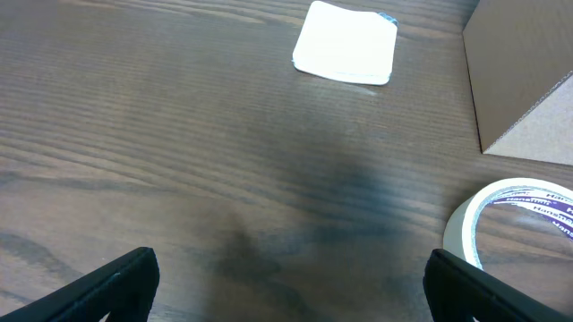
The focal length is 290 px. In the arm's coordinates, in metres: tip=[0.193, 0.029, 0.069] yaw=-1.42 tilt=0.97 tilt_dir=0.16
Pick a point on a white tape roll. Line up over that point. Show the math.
White tape roll: pixel (466, 226)
Where the gripper would land: (288, 290)
Offset right in the image: about 0.096 m
Offset up in the image: about 0.029 m
Image right, in the arm's axes = (cos(yaw), sin(yaw)) = (cos(-1.42), sin(-1.42)) = (0.150, -0.989)
Image up, in the arm's axes = (-sin(yaw), cos(yaw)) = (0.989, 0.150)
Move = offset right * image right + offset up * image up = 0.096 * (0.150, -0.989) + 0.029 * (0.989, 0.150) = (0.043, -0.091) m
Goal = tip + move = (0.193, 0.029) + (0.043, -0.091) = (0.236, -0.062) m
Length of the move = sqrt(0.043^2 + (-0.091)^2) = 0.101 m
Lined up to begin with (within 0.02 m)? 0.101 >= 0.02, so no
